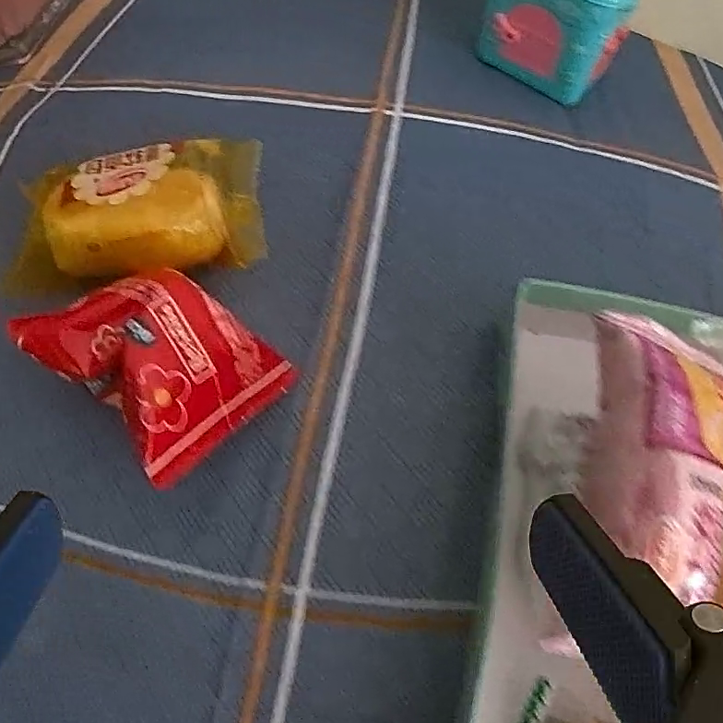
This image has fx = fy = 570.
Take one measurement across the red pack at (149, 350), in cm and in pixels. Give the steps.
Actual size: about 6.5 cm
Edges: (93, 292), (230, 433)
Size in pixels = sqrt((230 - 93)^2 + (433 - 292)^2) = 197 px
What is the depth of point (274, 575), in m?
0.177
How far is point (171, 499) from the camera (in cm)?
19.0
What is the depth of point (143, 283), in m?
0.183
